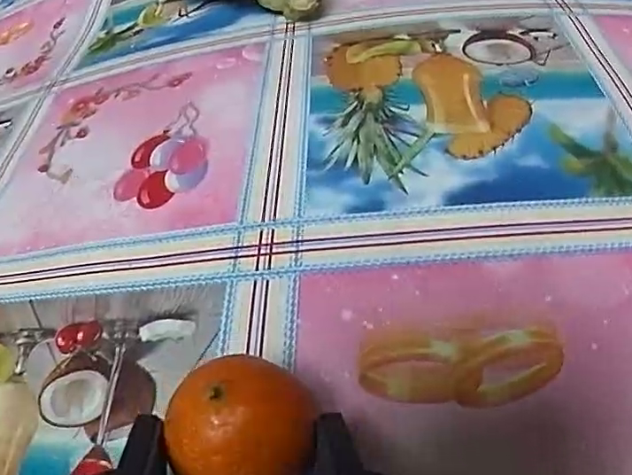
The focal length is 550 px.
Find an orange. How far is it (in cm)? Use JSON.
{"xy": [238, 429], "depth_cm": 10.6}
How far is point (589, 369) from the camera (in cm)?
11.5
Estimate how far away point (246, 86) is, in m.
0.227
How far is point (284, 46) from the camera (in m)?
0.240
